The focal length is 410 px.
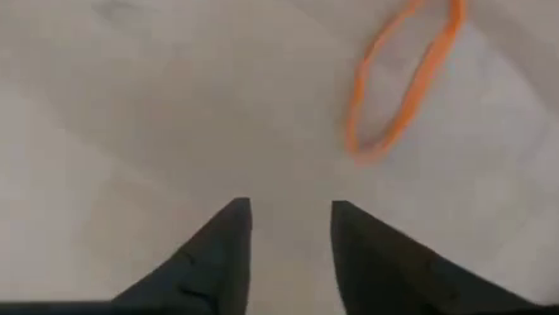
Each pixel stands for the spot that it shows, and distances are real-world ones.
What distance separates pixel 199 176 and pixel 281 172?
0.037m

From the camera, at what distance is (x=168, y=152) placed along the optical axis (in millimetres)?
179

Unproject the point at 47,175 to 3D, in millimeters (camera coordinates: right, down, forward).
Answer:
(-104, 8, 178)

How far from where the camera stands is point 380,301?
75 mm

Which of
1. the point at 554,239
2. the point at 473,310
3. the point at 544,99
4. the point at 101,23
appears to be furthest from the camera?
the point at 554,239

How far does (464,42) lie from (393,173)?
0.063 m

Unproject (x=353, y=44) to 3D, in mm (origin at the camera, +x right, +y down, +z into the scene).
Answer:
(30, -47, 171)

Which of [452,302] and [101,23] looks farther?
[101,23]

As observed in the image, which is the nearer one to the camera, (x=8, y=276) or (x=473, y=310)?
(x=473, y=310)

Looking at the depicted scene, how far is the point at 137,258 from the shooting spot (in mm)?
193

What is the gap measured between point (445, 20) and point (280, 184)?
9.8cm

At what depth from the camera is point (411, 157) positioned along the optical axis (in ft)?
0.617

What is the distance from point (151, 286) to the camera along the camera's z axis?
0.199 feet

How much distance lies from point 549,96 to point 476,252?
79 millimetres

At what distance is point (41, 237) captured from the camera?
18.6 centimetres

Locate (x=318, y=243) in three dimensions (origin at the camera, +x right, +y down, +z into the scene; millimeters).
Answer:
(18, 41, 197)

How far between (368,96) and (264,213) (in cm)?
7.0

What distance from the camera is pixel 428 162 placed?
0.189 meters

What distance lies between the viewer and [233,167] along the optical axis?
0.183 meters

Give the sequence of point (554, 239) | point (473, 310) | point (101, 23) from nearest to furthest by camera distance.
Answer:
point (473, 310) < point (101, 23) < point (554, 239)

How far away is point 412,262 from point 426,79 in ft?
0.399

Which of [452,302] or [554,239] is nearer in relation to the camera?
[452,302]

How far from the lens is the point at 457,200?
196 mm
